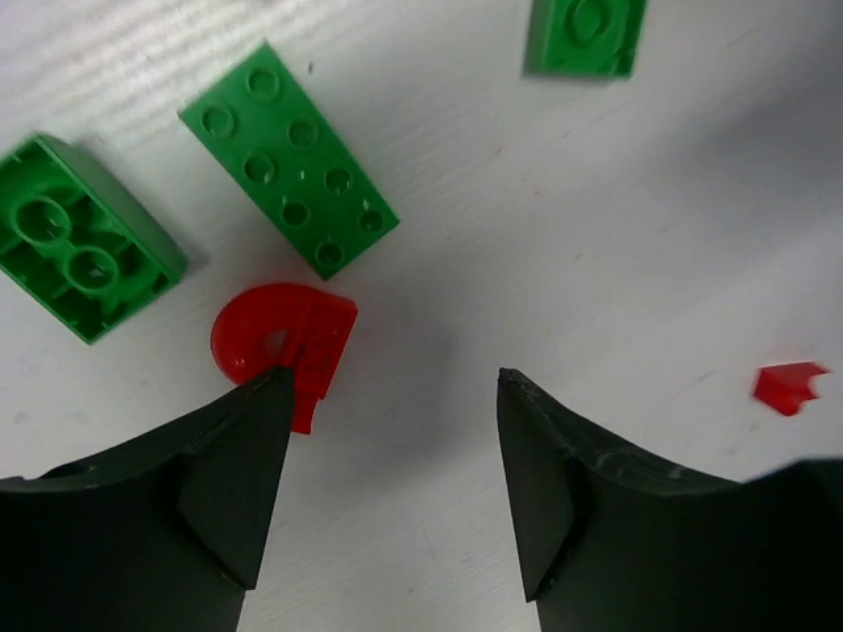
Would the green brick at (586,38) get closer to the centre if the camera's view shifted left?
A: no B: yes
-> A
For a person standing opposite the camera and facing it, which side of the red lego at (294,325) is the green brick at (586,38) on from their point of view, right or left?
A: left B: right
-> A
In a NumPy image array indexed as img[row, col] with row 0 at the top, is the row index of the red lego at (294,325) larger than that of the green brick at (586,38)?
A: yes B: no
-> A
